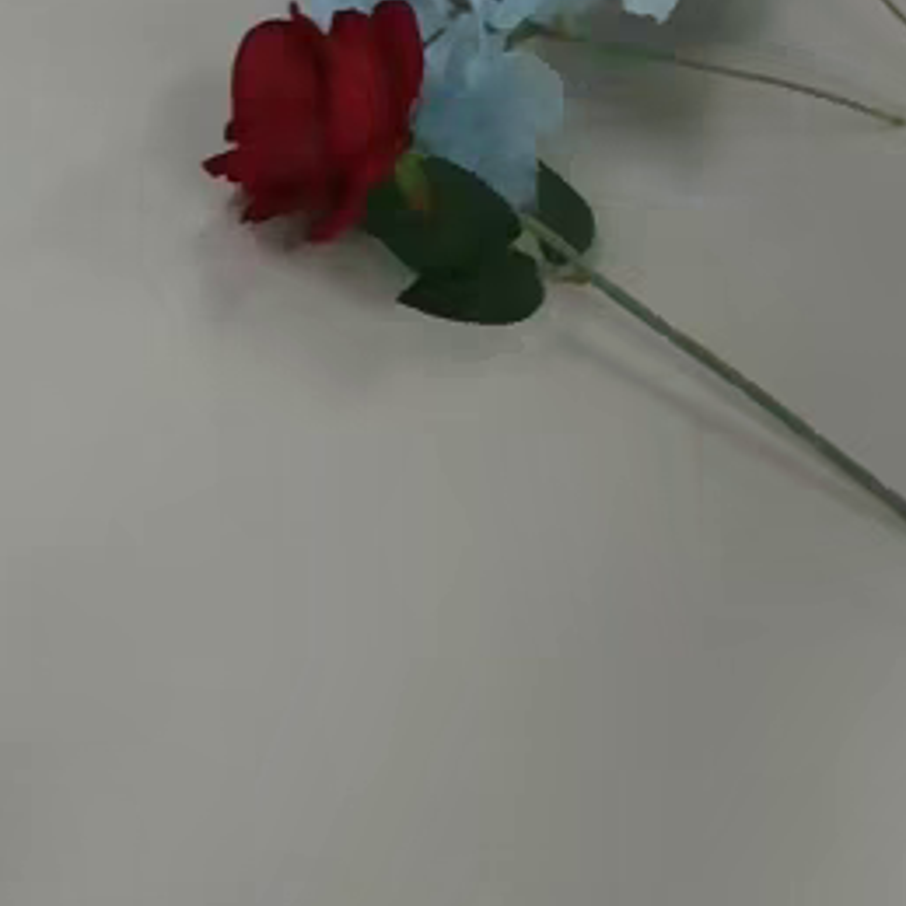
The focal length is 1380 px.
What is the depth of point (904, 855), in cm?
44.5
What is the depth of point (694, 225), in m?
0.574
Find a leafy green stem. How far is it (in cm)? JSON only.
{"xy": [554, 243], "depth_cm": 52.8}
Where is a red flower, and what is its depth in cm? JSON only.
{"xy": [316, 124], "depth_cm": 46.6}
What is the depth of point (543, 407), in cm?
50.6
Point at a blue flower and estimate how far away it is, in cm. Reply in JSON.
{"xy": [491, 110], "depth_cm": 51.3}
